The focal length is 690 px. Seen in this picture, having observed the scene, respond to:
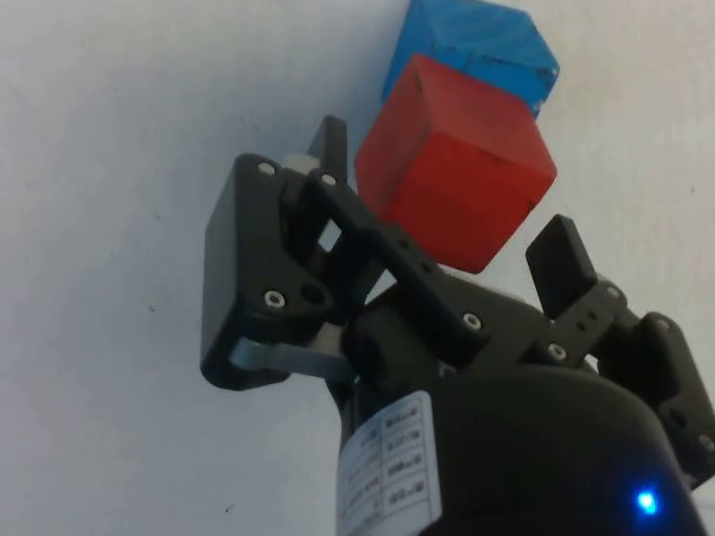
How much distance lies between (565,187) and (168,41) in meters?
0.20

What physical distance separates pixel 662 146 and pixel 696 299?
0.13 meters

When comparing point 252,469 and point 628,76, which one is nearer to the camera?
point 628,76

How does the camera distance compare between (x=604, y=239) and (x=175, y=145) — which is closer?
(x=175, y=145)

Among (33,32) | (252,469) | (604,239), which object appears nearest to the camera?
(33,32)

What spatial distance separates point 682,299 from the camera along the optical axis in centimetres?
42.5

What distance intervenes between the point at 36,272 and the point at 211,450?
198 mm

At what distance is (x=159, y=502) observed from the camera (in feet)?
1.80

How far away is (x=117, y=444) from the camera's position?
19.15 inches

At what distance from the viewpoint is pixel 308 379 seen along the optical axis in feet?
1.48

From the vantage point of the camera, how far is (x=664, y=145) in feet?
1.12

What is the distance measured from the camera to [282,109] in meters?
0.31

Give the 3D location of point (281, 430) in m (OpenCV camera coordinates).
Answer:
(-0.054, 0.116, 0.490)

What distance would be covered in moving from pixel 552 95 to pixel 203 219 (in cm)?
17.9

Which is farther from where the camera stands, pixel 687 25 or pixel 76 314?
pixel 76 314

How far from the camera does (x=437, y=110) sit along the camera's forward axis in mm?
223

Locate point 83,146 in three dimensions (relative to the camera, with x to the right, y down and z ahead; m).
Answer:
(-0.124, -0.055, 0.316)

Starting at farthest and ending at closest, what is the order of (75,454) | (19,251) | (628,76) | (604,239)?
(75,454)
(604,239)
(19,251)
(628,76)

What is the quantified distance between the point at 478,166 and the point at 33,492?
462 millimetres

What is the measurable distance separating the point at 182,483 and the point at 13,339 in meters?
0.19

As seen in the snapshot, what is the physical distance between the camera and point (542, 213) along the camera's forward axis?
1.200 feet

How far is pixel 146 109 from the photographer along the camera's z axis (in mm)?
305

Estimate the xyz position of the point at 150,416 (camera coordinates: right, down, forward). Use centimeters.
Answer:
(-14.0, 10.0, 46.5)
